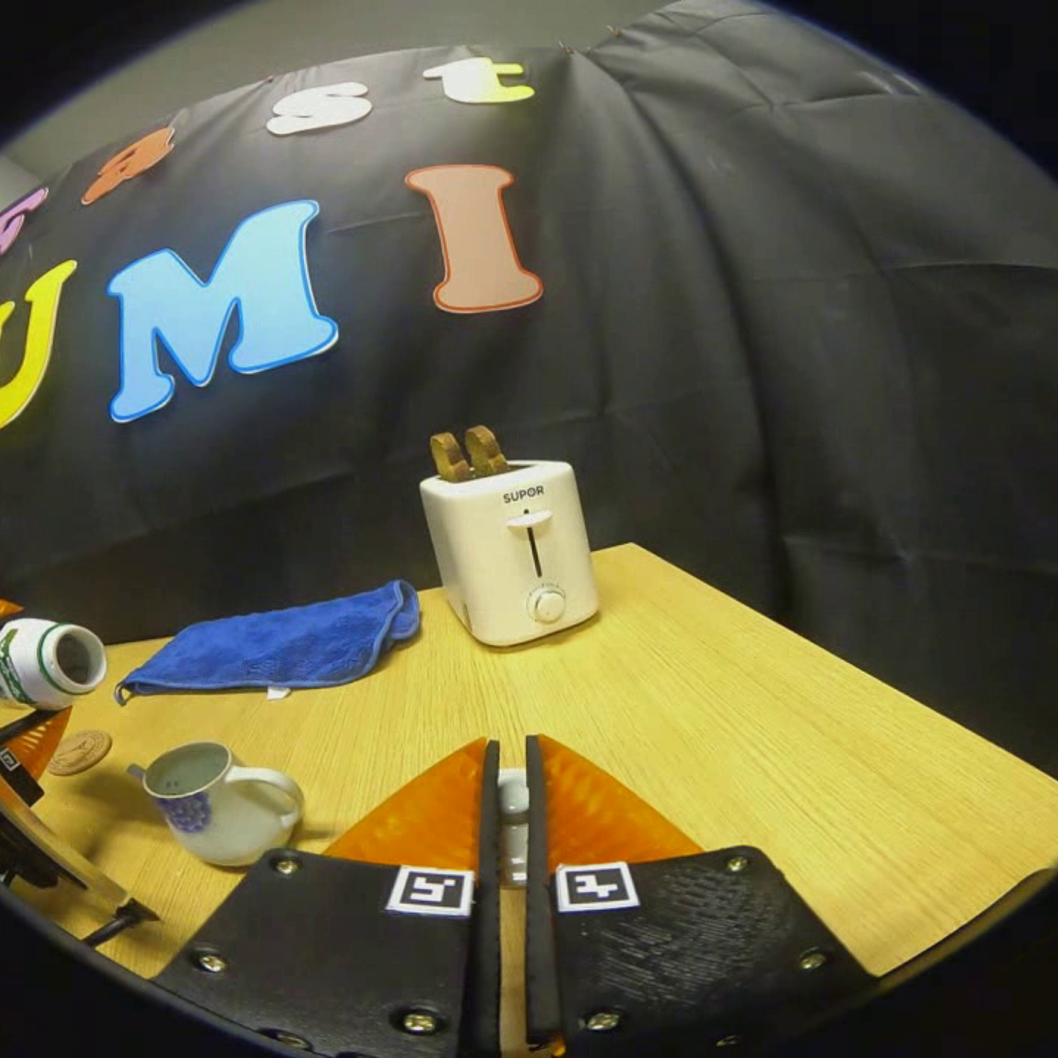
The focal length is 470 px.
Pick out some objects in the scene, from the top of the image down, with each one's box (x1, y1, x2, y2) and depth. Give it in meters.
colorful letter cutout: [406, 165, 542, 313], 0.592 m
colorful letter cutout: [106, 200, 338, 422], 0.512 m
white toaster: [420, 460, 598, 647], 0.397 m
blue cloth: [115, 579, 420, 704], 0.437 m
white mug: [129, 742, 304, 867], 0.165 m

